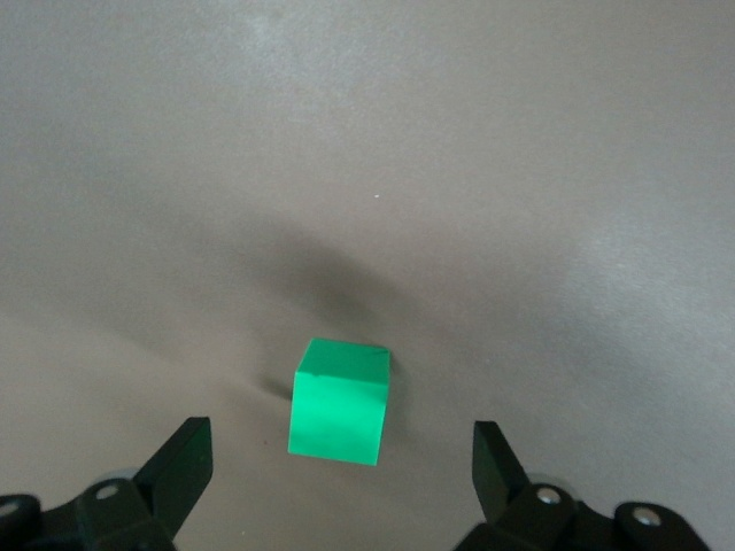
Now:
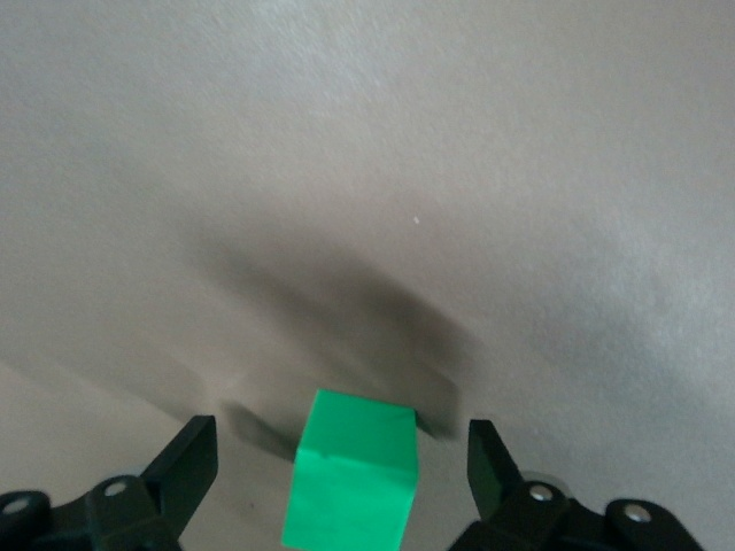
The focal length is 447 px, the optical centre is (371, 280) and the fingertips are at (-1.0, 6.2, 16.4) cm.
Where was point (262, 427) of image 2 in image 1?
[266, 377]
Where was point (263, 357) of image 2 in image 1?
[261, 321]
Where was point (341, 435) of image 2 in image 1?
[327, 367]
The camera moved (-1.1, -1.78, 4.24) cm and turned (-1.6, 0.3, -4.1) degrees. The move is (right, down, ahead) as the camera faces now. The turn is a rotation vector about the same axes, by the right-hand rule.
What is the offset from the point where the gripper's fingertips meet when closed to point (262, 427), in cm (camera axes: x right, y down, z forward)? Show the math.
Match in image 1: (266, 377)
Lens distortion: small
With the camera's turn undone = (266, 377) rotated by (1.6, -0.3, 4.1) degrees = (258, 356)
Shift in y = 356 − 427 = -71 px
Pixels from centre = 356 − 280 = 76 px
Depth = (focal length × move down − pixels from centre × move ahead) ÷ shift = (447 × (-1.78) − 76 × 4.24) ÷ (-71) = (-795.66 − 322.24) ÷ (-71) = -1117.9 ÷ (-71) = 15.7 cm
Right of the camera = (x − centre x) × depth ÷ focal length = (262 − 371) × 15.7 ÷ 447 = -3.8 cm
Down from the camera = (y − centre y) × depth ÷ focal length = (427 − 280) × 15.7 ÷ 447 = 5.2 cm
From the fingertips = (right, down, depth) − fingertips = (-3.8, 5.2, 15.7) − (-1.0, 6.2, 16.4) = (-2.8, -1.0, -0.7) cm
Between the fingers? maybe
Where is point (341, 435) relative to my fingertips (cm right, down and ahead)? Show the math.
Match in image 1: (327, 367)
Lens distortion: small
With the camera's turn undone = (327, 367) rotated by (1.6, -0.3, 4.1) degrees = (319, 351)
Shift in y = 351 − 435 = -84 px
Pixels from centre = 351 − 280 = 71 px
Depth = (focal length × move down − pixels from centre × move ahead) ÷ shift = (447 × (-1.78) − 71 × 4.24) ÷ (-84) = (-795.66 − 301.04) ÷ (-84) = -1096.7 ÷ (-84) = 13.1 cm
Right of the camera = (x − centre x) × depth ÷ focal length = (341 − 371) × 13.1 ÷ 447 = -0.9 cm
Down from the camera = (y − centre y) × depth ÷ focal length = (435 − 280) × 13.1 ÷ 447 = 4.5 cm
From the fingertips = (right, down, depth) − fingertips = (-0.9, 4.5, 13.1) − (-1.0, 6.2, 16.4) = (0.1, -1.7, -3.3) cm
Between the fingers? no
